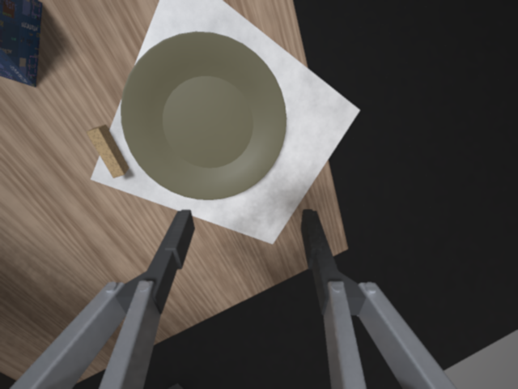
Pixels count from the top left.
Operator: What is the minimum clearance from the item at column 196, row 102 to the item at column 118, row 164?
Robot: 20 mm
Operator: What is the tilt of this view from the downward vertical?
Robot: 29°
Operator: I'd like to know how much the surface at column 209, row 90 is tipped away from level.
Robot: 0°
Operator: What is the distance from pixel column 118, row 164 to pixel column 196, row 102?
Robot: 153 mm
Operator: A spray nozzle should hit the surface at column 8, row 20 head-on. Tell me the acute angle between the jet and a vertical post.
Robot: 90°
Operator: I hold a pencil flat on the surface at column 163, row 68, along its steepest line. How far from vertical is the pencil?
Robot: 67°
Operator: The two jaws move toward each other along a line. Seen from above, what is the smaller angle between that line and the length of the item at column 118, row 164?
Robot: 76°
